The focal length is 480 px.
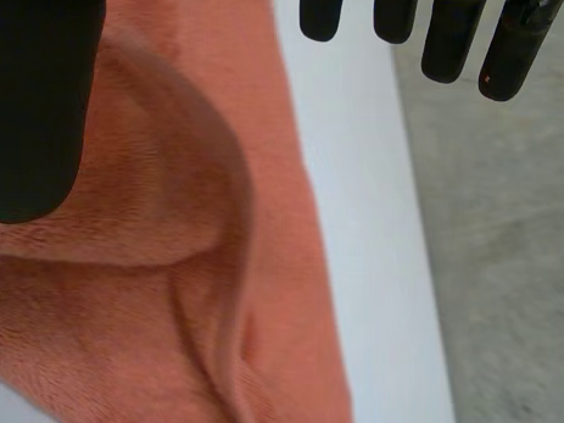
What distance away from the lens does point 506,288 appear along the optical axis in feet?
1.800

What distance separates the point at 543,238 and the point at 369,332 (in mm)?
251

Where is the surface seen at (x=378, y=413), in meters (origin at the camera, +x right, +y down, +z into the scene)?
(0.084, 0.176, 0.423)

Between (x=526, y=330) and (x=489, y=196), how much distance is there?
0.165 m

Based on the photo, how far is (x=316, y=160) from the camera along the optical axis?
0.454 metres

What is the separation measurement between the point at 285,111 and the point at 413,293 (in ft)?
0.857

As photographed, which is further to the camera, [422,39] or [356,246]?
[422,39]

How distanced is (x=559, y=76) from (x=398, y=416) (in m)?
0.449

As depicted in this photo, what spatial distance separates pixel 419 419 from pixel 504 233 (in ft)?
0.785

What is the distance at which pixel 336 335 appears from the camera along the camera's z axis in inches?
15.87

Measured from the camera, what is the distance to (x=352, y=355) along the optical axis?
1.356 feet

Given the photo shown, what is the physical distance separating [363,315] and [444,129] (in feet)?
1.084

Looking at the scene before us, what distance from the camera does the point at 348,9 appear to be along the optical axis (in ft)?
2.145

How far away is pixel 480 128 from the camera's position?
2.032 ft

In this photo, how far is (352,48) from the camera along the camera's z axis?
2.020 ft

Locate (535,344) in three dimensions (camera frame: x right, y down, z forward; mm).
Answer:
(276, 145, 515)

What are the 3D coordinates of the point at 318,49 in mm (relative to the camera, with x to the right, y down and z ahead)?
(41, -183, 531)

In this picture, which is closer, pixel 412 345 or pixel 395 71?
pixel 412 345

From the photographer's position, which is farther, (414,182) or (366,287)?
(414,182)

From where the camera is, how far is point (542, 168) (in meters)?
0.557

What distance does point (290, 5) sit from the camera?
50.8cm
